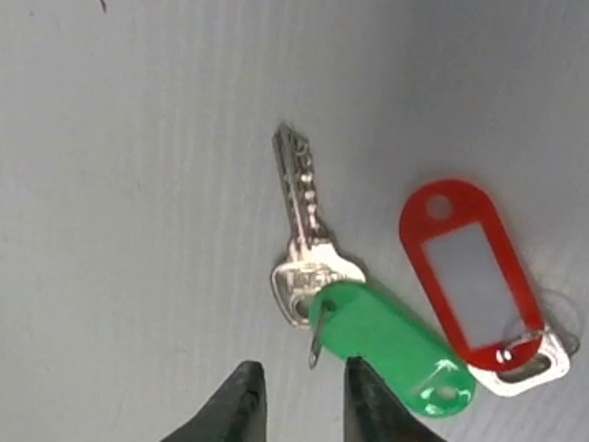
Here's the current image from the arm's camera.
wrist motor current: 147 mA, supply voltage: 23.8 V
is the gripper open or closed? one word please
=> open
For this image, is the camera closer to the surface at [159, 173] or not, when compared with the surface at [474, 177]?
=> No
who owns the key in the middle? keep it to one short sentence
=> i can't tell who owns it from the photo.
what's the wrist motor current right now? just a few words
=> 147 mA
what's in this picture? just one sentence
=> a gripper is near some keys with plastic tags on a plain greyish surface.
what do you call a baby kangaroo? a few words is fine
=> a joey
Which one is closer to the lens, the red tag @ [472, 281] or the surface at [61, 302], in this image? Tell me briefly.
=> the red tag @ [472, 281]
